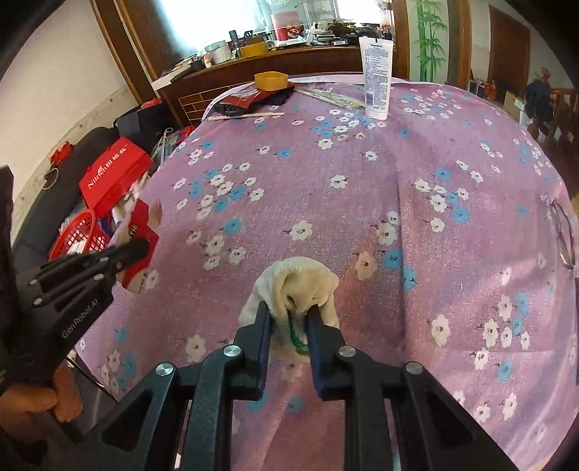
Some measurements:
In the comparison between the spot at (198, 292) and the spot at (361, 324), the closer to the camera is the spot at (361, 324).
Measured point to point, the spot at (158, 161) and the spot at (198, 292) are 0.968 m apart.
The vector from the spot at (424, 331) to the spot at (208, 276) has a length of 0.213 m.
The camera sees the spot at (158, 161) at a depth of 0.884 m.
The extra depth of the spot at (390, 145) over the spot at (135, 206) is 0.129 m.
The camera sees the spot at (208, 276) at a depth of 0.226 m.
From the lens, the spot at (424, 331) is about 0.145 m away.
